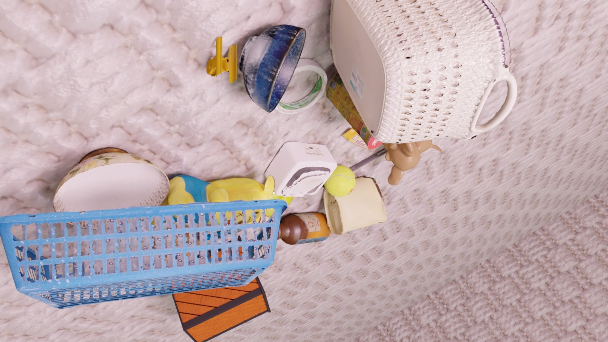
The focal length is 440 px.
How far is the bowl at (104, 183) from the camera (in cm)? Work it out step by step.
Edge pixels: (54, 195), (169, 187)
Real size ≈ 15.9 cm
Size in the image = sqrt((169 - 54)^2 + (195 - 187)^2) = 115 px
Distance from the camera = focal length * real size / size in the image = 440 * 15.9 / 115 = 60.8 cm
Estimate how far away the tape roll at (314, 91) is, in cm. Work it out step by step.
Edge pixels: (314, 60), (288, 114)
Real size ≈ 9.1 cm
Size in the image = sqrt((314 - 288)^2 + (114 - 60)^2) = 60 px
Distance from the camera = focal length * real size / size in the image = 440 * 9.1 / 60 = 66.7 cm
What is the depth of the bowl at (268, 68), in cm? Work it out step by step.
Edge pixels: (293, 25), (259, 106)
Real size ≈ 11.2 cm
Size in the image = sqrt((293 - 259)^2 + (106 - 25)^2) = 88 px
Distance from the camera = focal length * real size / size in the image = 440 * 11.2 / 88 = 56.0 cm
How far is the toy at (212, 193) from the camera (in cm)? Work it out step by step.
Edge pixels: (166, 195), (275, 197)
Real size ≈ 18.4 cm
Size in the image = sqrt((275 - 166)^2 + (197 - 195)^2) = 109 px
Distance from the camera = focal length * real size / size in the image = 440 * 18.4 / 109 = 74.3 cm
